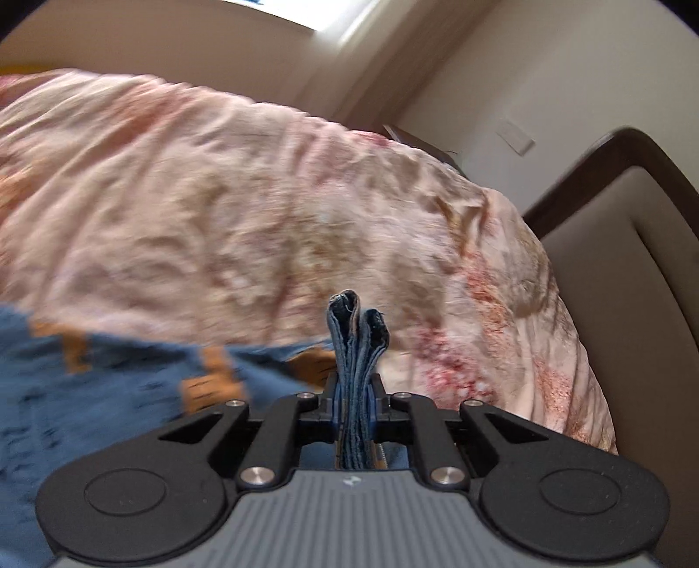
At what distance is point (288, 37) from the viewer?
1.06 meters

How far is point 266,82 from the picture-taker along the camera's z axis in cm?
123.2

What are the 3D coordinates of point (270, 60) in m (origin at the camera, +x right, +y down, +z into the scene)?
(-0.375, -1.086, 1.138)

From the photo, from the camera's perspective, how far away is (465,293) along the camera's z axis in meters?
0.42

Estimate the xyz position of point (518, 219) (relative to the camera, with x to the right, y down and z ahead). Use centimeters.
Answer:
(39.8, -19.5, 69.5)

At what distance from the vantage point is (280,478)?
58 mm

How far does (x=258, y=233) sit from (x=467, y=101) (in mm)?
1390

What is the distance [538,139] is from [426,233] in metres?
0.94

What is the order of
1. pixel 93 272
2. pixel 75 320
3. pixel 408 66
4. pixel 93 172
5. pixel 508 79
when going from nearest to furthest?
1. pixel 75 320
2. pixel 93 272
3. pixel 93 172
4. pixel 508 79
5. pixel 408 66

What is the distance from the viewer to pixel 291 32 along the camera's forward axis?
3.435 ft

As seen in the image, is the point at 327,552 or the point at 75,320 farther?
the point at 75,320

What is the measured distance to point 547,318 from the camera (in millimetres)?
591

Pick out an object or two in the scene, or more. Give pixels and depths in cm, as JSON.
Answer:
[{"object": "bunched waistband", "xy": [356, 332], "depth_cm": 13.7}, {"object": "padded headboard", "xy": [629, 280], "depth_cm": 58.5}]

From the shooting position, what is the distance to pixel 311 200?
13.95 inches

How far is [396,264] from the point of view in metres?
0.37

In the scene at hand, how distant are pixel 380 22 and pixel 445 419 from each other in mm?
1609

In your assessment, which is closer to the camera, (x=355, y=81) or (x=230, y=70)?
(x=230, y=70)

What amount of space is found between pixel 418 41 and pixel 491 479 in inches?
66.86
